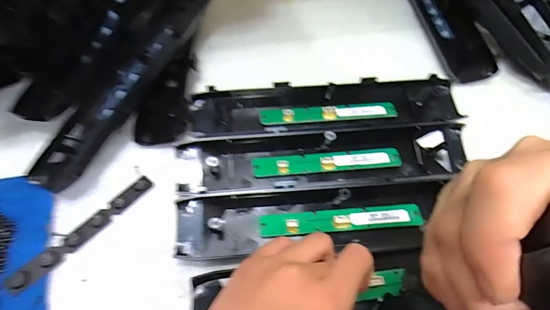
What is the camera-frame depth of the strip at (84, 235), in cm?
27.4
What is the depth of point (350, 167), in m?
0.297
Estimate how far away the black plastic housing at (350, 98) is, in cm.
33.4
